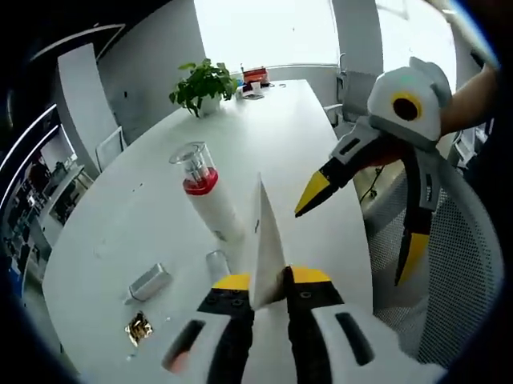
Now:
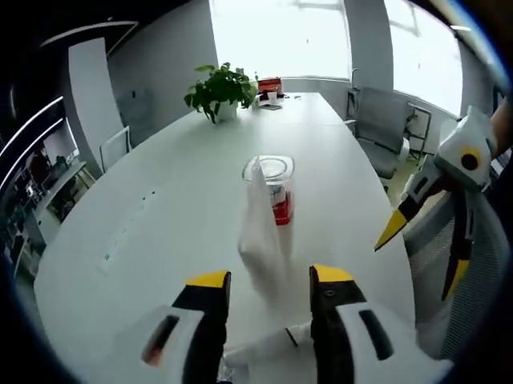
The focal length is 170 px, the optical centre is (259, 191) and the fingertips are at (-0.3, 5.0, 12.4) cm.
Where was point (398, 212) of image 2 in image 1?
[320, 174]
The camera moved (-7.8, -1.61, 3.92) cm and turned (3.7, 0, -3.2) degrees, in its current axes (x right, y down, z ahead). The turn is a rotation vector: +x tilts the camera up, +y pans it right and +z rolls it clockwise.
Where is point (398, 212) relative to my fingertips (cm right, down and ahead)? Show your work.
Same point in image 1: (320, 174)
Lens distortion: too large to triangulate
Depth by eye ≈ 13.4 cm
Right of the camera ≈ 14.8 cm
Down from the camera ≈ 2.2 cm
From the fingertips = (right, down, depth) − fingertips = (14.8, 2.2, 13.4) − (-0.3, 5.0, 12.4) = (15.1, -2.8, 1.0) cm
If I closed now, would that point be between the fingertips? no
